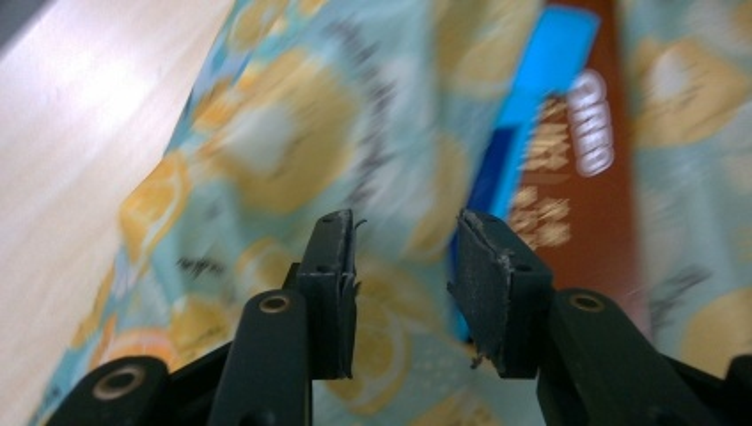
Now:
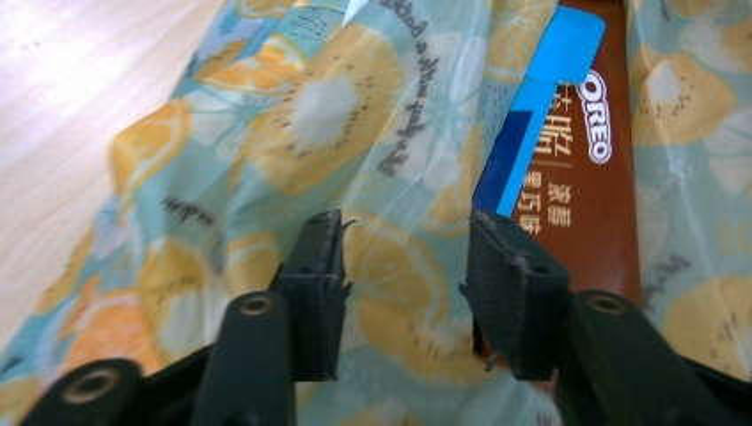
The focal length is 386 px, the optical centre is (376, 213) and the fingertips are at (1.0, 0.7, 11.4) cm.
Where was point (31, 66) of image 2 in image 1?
[61, 111]
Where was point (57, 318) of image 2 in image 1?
[86, 354]
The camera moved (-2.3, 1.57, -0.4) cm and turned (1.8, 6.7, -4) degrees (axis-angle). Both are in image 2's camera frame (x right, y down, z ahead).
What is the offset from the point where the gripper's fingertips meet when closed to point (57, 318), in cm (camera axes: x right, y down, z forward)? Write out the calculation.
Match in image 1: (86, 354)
Lens distortion: small
With the camera's turn undone = (86, 354) rotated by (-1.8, -6.7, 4) degrees = (-7, 359)
Parallax in x = -7 - 57 = -64 px
Pixels from centre = -7 - 376 = -383 px
Depth = (focal length * move right - pixels from centre * move ahead) / parallax = (386 * (-2.3) - (-383) * (-0.4)) / (-64) = (-887.8 - 153.2) / (-64) = -1041 / (-64) = 16.3 cm
Right of the camera = (x - centre x) * depth / focal length = (57 - 376) * 16.3 / 386 = -13.5 cm
Down from the camera = (y - centre y) * depth / focal length = (318 - 213) * 16.3 / 386 = 4.4 cm
Offset = (right, down, depth) - fingertips = (-13.5, 4.4, 16.3) - (1.0, 0.7, 11.4) = (-14.5, 3.7, 4.9) cm
Between the fingers? no
